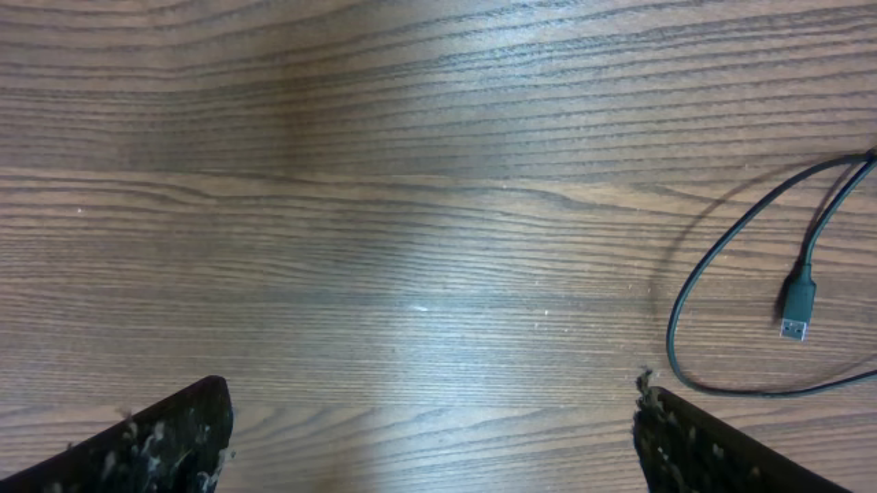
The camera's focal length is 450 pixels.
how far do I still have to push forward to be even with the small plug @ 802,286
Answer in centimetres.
Around 16.2cm.
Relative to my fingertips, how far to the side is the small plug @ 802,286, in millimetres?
223mm to the right.
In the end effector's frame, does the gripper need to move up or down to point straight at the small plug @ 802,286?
Down.
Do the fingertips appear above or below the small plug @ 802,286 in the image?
Below.
